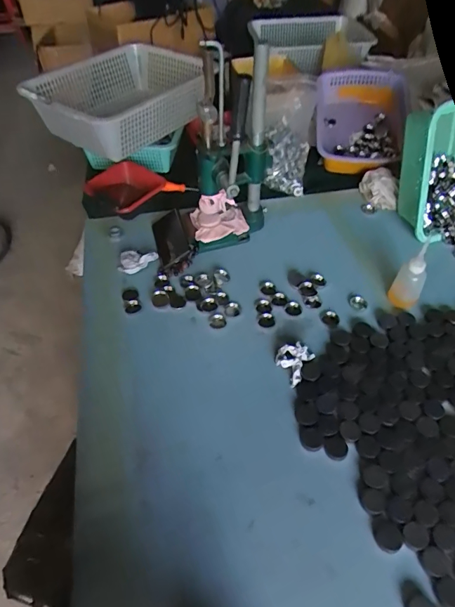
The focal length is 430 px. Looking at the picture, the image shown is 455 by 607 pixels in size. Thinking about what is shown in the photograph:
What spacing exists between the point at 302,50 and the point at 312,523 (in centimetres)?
148.7

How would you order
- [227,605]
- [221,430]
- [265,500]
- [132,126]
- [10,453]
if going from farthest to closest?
[10,453] > [132,126] > [221,430] > [265,500] > [227,605]

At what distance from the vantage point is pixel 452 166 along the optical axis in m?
1.022

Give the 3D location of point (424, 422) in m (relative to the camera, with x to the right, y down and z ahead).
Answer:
(0.310, 0.187, 0.684)

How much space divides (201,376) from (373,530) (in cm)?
34.0

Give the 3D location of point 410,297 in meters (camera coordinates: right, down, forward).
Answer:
(0.344, -0.011, 0.819)

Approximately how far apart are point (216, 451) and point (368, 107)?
109.0 centimetres

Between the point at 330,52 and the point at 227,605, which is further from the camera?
the point at 330,52

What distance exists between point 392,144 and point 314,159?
0.213 m

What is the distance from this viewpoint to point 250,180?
2.958 feet

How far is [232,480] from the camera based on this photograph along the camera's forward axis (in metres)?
0.625

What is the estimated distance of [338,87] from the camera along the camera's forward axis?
1222mm

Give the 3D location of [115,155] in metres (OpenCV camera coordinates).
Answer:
(-0.268, -0.354, 1.040)

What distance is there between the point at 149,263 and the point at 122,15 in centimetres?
92.7

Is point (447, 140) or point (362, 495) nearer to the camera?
point (362, 495)

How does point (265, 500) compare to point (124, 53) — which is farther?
point (124, 53)

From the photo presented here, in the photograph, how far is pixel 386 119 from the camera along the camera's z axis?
1.231m

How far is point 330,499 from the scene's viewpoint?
61.3cm

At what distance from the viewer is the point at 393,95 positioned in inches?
47.94

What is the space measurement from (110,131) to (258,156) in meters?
0.335

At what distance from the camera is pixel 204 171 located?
0.839m

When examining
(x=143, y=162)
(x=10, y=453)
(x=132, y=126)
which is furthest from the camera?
(x=10, y=453)

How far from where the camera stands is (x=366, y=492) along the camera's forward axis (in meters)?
0.613
